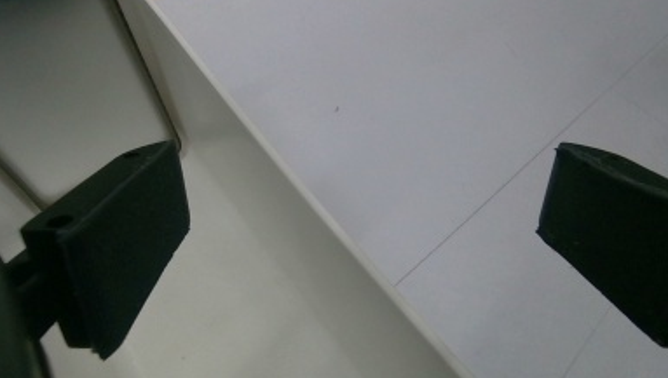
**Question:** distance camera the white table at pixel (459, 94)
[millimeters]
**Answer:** 299 mm

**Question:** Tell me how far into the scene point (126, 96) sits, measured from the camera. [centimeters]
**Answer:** 20.5 cm

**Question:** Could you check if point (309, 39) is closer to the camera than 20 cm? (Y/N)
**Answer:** N

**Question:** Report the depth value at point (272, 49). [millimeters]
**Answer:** 299 mm

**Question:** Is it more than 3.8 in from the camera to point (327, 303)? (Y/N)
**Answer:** Y

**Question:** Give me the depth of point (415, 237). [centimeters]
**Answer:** 22.9 cm

